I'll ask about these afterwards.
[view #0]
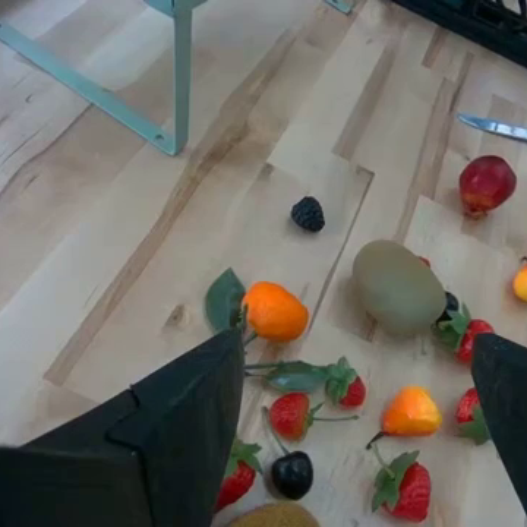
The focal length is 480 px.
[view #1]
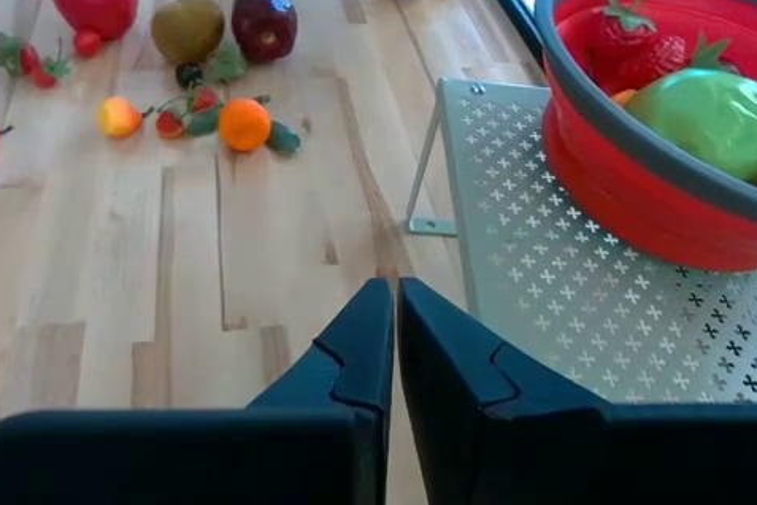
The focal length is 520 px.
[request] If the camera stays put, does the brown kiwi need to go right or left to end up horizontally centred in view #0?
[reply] Left
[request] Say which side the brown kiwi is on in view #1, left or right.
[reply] Left
